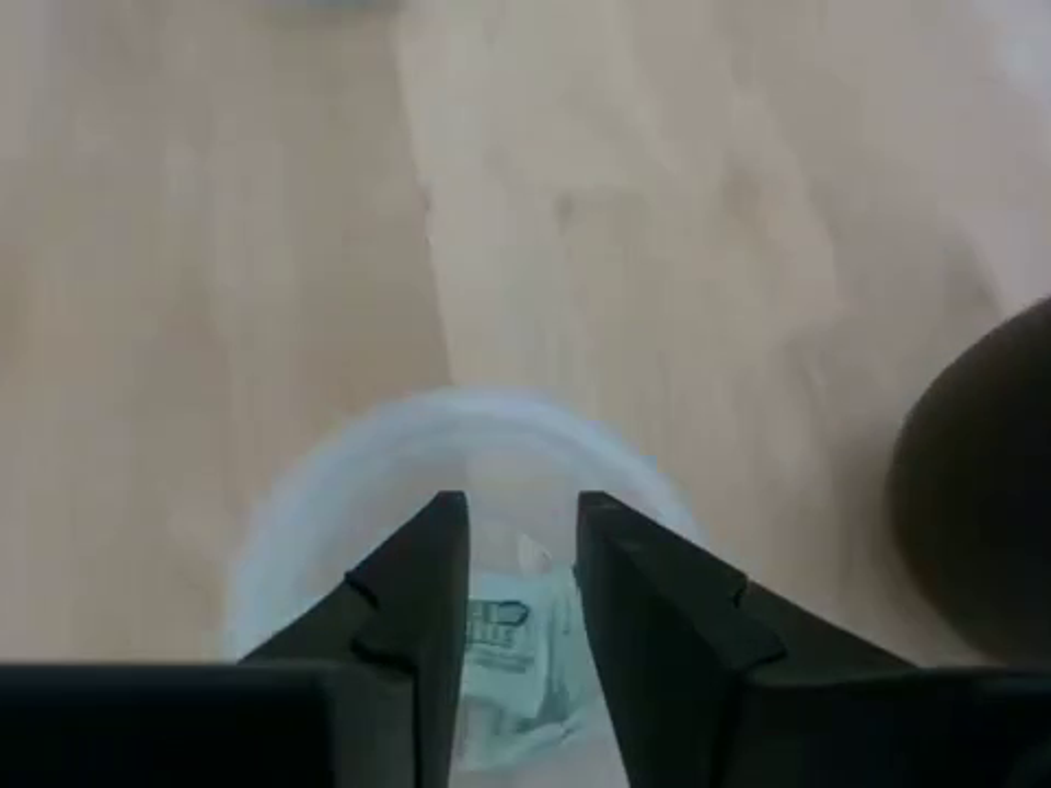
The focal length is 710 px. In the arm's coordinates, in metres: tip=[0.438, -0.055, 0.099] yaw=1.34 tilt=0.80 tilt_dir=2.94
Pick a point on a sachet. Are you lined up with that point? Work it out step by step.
Sachet: at (509, 631)
Where the gripper would land if it went straight down: (501, 610)
Gap right in the image ≈ 0.002 m
Gap up in the image ≈ -0.006 m
Image right, in the arm's axes = (cos(yaw), sin(yaw)) = (cos(1.34), sin(1.34)) = (0.229, 0.973)
Image up, in the arm's axes = (-sin(yaw), cos(yaw)) = (-0.973, 0.229)
Move = gap right * image right + gap up * image up = 0.002 * (0.229, 0.973) + (-0.006) * (-0.973, 0.229) = (0.006, 0.001) m
Target = tip + move = (0.438, -0.055) + (0.006, 0.001) = (0.444, -0.054) m
Length of the move = sqrt(0.006^2 + 0.001^2) = 0.006 m
Lined up (within 0.02 m)? 0.006 < 0.02, so yes
